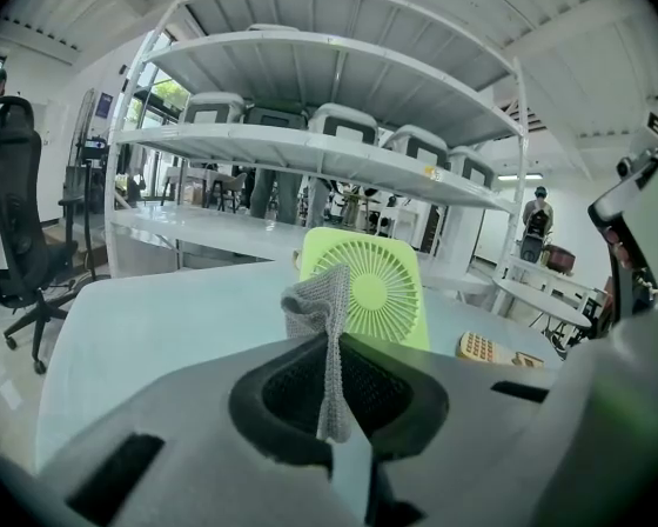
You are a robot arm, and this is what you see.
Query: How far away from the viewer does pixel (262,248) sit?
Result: Approximately 59.2 cm.
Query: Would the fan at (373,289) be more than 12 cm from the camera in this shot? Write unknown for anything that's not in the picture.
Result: Yes.
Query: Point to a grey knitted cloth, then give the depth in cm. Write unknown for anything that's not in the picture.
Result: (317,297), 11.9 cm
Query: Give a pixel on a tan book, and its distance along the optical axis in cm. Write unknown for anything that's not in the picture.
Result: unknown
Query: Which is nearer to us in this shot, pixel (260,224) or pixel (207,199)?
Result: Pixel (260,224).
